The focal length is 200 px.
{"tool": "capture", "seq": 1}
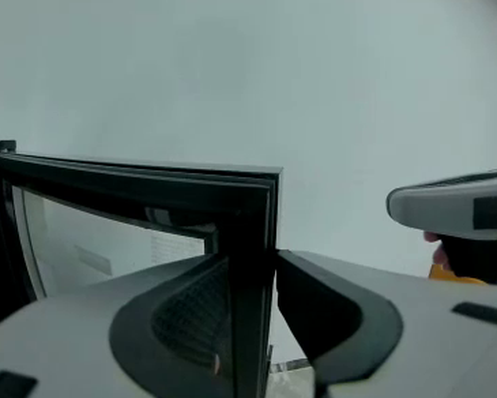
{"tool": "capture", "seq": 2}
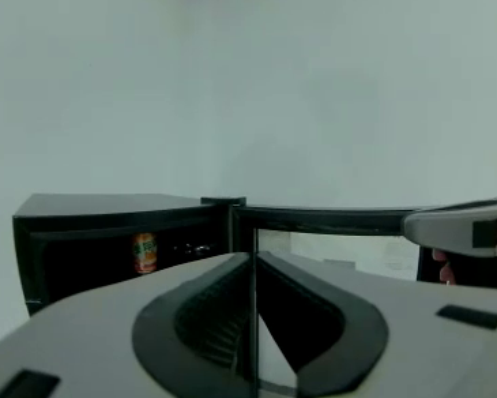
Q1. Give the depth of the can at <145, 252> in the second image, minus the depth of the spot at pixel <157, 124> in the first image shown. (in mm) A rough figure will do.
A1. -94

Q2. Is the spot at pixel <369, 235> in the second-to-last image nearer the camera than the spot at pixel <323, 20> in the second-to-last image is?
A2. no

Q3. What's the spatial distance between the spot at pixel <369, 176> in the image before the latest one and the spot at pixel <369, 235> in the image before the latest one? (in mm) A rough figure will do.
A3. 210

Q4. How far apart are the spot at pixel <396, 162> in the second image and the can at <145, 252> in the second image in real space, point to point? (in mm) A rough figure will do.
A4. 778

